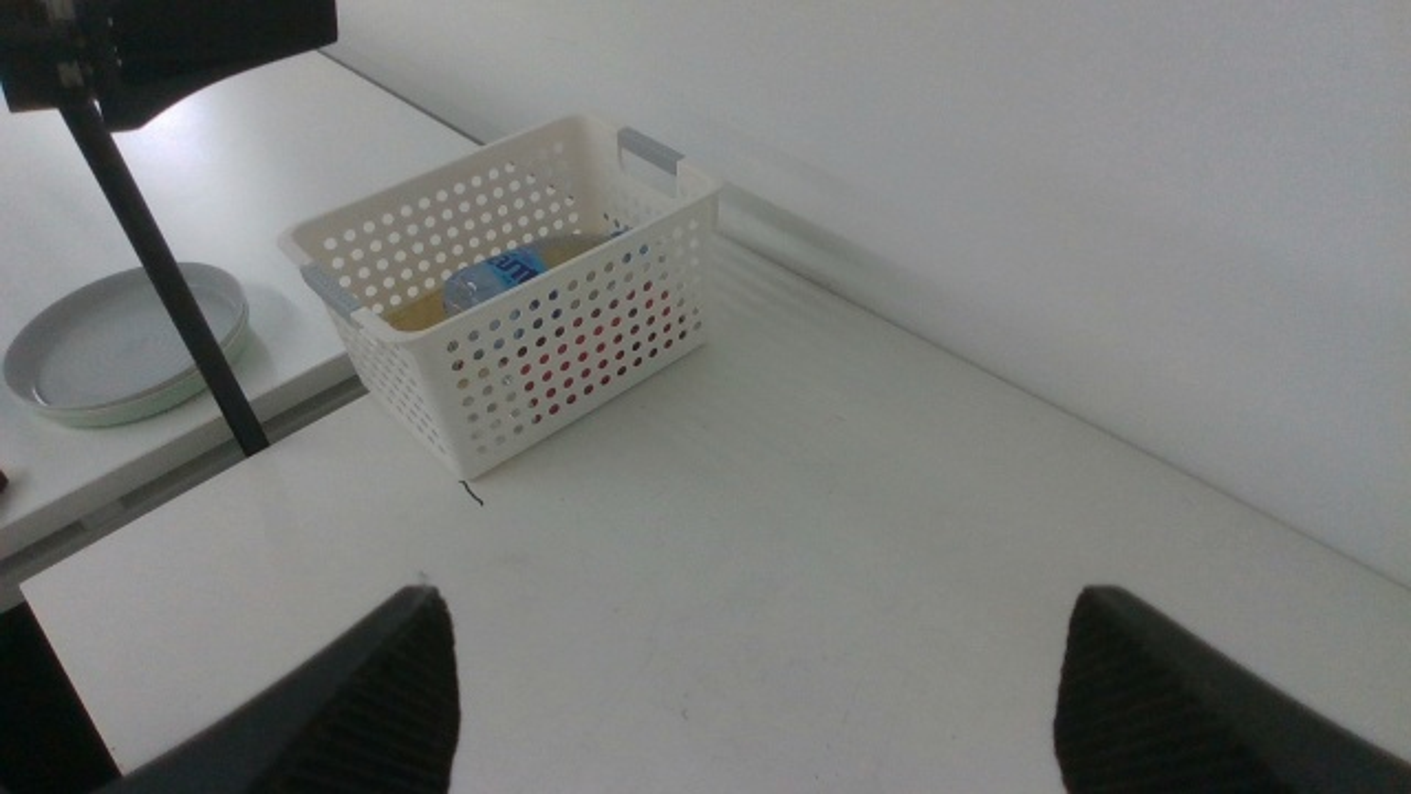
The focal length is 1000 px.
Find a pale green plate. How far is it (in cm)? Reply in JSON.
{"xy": [122, 342], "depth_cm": 79.1}
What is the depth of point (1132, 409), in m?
0.695
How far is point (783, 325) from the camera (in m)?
0.824
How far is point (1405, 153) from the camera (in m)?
0.487
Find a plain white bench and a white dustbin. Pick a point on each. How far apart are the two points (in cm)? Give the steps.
Plain white bench: pixel (838, 550), depth ~ 64.4 cm
White dustbin: pixel (561, 331), depth ~ 67.1 cm
Gap across the image ~ 23.2 cm
Depth gap = 67.1 - 64.4 = 2.7 cm
Total distance = sqrt(gap across the image**2 + depth gap**2) = sqrt(23.2**2 + 2.7**2) = 23.4 cm
